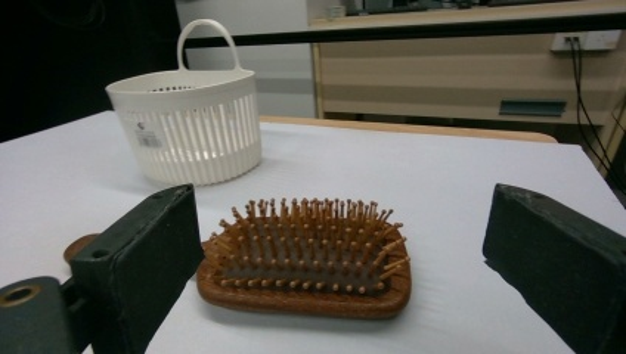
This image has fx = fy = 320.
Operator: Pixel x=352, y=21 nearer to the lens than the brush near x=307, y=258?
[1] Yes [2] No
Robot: 2
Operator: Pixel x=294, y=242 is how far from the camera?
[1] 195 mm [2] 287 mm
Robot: 1
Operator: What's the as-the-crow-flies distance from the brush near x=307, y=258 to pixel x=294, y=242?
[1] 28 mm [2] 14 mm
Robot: 2
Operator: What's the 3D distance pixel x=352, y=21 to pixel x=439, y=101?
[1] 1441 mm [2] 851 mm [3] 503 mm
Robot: 3
